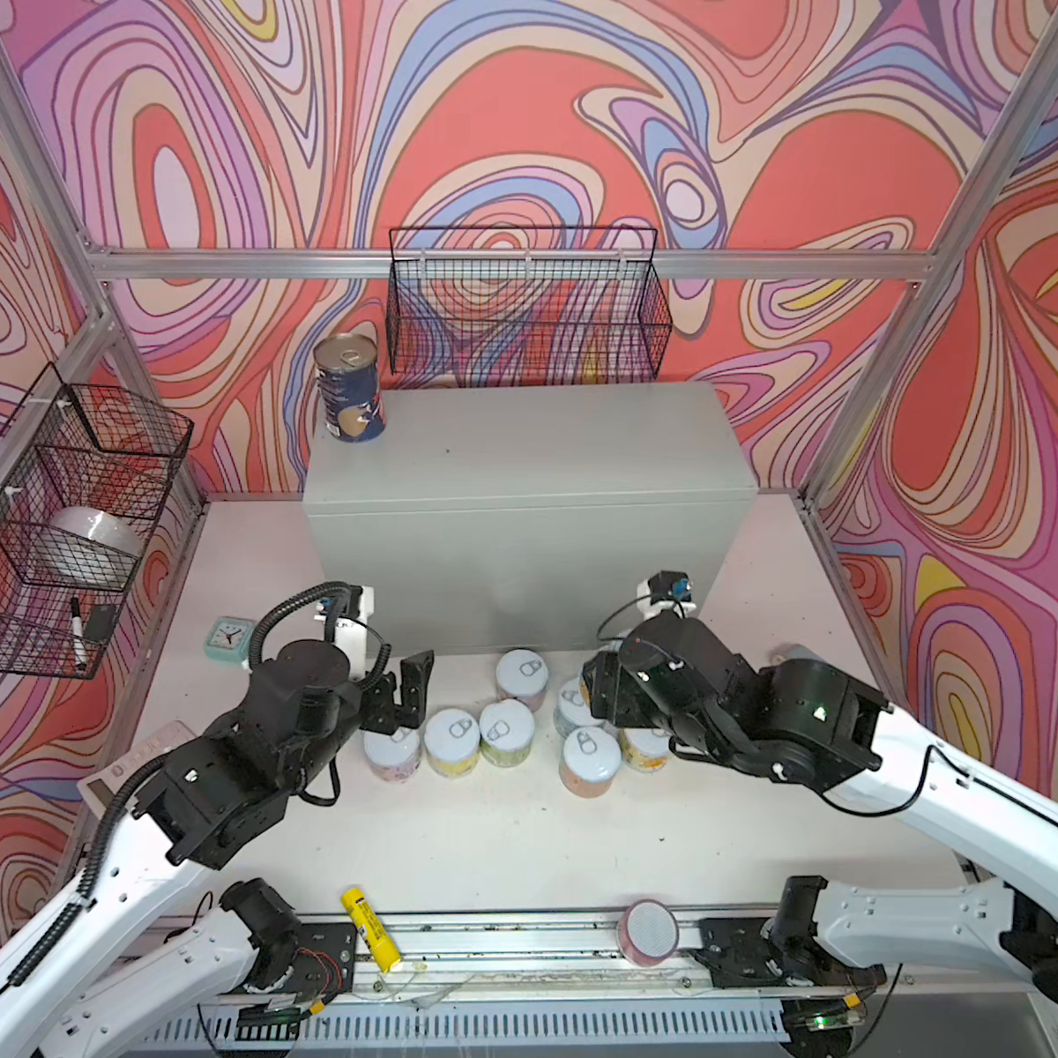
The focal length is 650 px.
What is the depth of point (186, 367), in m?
1.055
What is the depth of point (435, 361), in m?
1.066
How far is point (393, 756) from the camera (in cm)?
85.6
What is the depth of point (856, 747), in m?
0.431
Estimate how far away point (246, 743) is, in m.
0.504
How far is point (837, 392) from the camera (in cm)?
112.3
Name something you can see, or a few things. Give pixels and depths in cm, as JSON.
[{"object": "dark blue tin can", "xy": [346, 363], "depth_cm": 73.4}, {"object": "yellow glue tube", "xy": [386, 954], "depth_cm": 73.9}, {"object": "silver tape roll", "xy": [92, 544], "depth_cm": 71.3}, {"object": "pink tape roll", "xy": [648, 930], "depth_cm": 72.8}]
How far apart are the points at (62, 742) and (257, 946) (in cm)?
44.2
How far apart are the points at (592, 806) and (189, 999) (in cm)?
50.4
